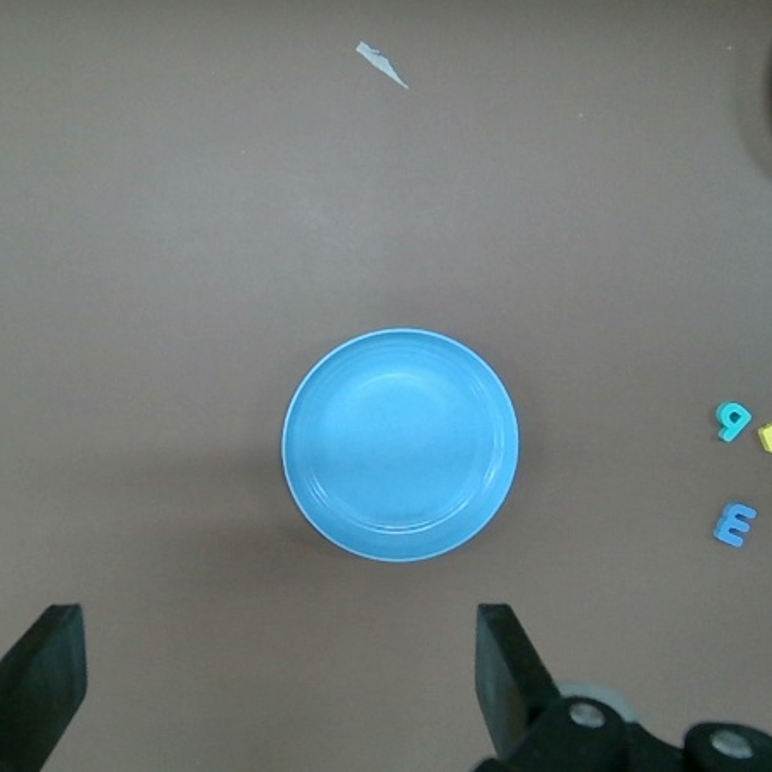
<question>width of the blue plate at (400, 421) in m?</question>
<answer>~0.196 m</answer>
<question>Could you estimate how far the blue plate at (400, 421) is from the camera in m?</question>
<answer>~0.569 m</answer>
